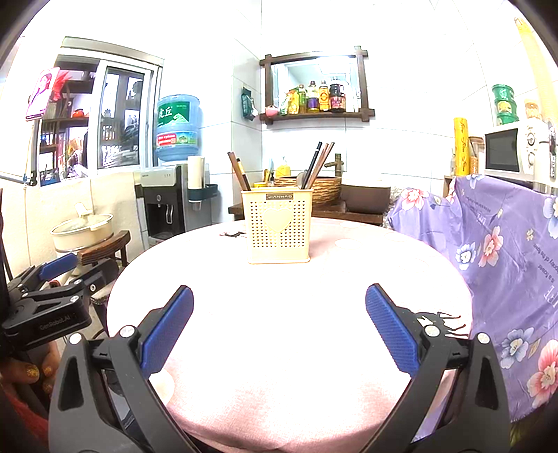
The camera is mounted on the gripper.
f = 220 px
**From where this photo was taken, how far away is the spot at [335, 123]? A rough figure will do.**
I'd estimate 127 centimetres.

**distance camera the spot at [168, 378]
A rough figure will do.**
It's 16 centimetres away.

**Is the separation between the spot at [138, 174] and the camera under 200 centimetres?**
yes

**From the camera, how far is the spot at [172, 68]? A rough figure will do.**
Around 109 centimetres.

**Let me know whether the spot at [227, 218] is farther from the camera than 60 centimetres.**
yes

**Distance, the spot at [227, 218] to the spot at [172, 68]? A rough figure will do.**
It's about 120 centimetres.

